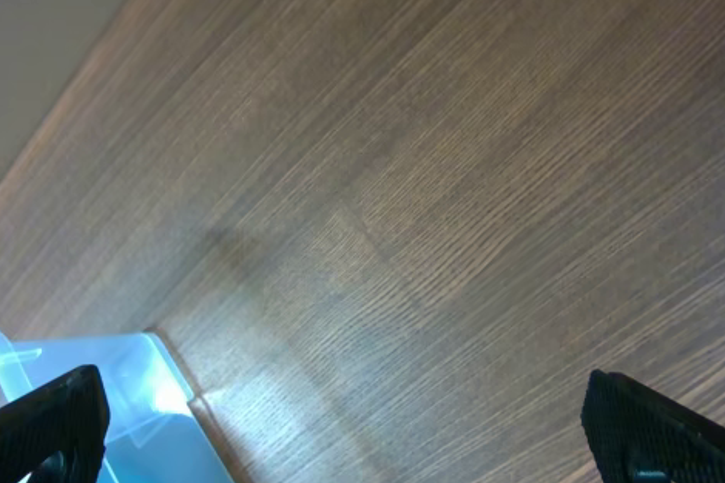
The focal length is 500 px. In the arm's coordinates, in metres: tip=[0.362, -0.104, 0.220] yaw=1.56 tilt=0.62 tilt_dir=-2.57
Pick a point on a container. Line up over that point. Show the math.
Container: pixel (162, 455)
Going straight down, the gripper lands at: (498, 293)
Offset right in the image ~ -0.218 m
Offset up in the image ~ -0.116 m
Image right, in the arm's axes = (cos(yaw), sin(yaw)) = (cos(1.56), sin(1.56)) = (0.011, 1.000)
Image up, in the arm's axes = (-sin(yaw), cos(yaw)) = (-1.000, 0.011)
Move = offset right * image right + offset up * image up = -0.218 * (0.011, 1.000) + (-0.116) * (-1.000, 0.011) = (0.114, -0.219) m
Goal = tip + move = (0.362, -0.104) + (0.114, -0.219) = (0.476, -0.323) m
Distance to move = sqrt(0.114**2 + (-0.219)**2) = 0.247 m
Lined up to begin with (within 0.02 m)? 0.247 >= 0.02, so no
